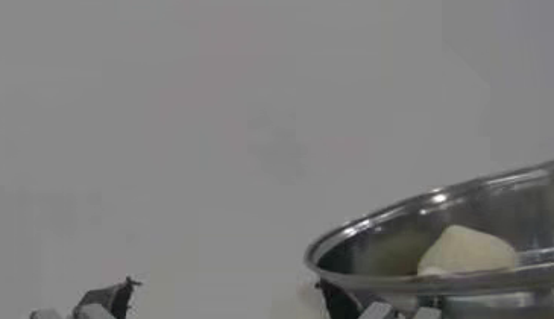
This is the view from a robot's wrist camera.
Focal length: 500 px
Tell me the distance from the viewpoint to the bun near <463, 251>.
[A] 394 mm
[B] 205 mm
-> [A]
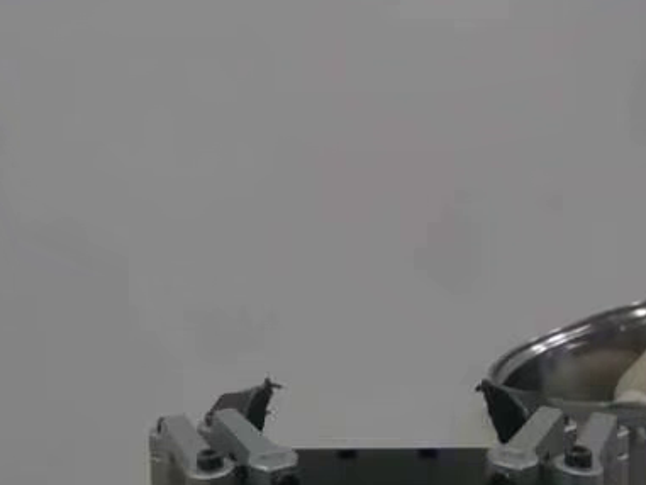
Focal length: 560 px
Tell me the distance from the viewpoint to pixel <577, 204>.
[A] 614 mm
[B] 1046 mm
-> [A]
